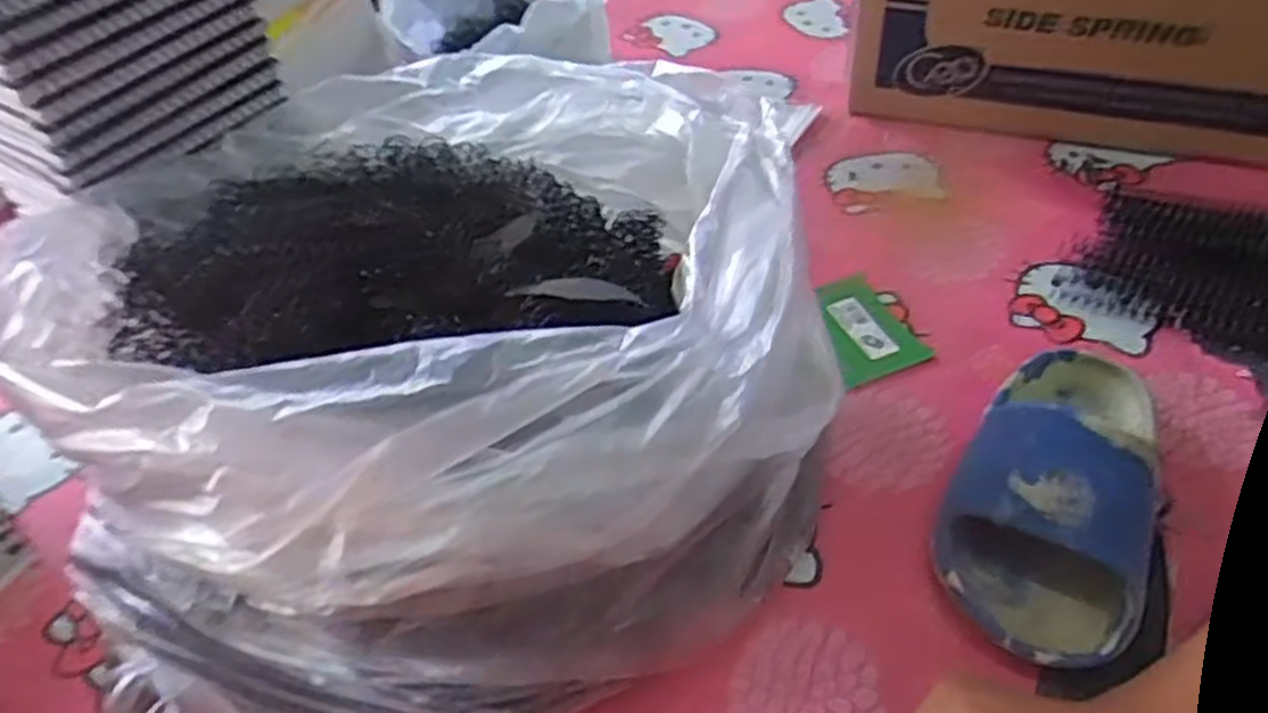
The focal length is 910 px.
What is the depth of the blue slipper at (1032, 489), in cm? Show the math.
Opposite edges: (1050, 350), (1050, 668)
Real size across the line of sight ≈ 14.3 cm
Size in the image = 668 − 350 = 318 px
Depth = focal length × real size ÷ size in the image = 910 × 14.3 ÷ 318 = 40.9 cm
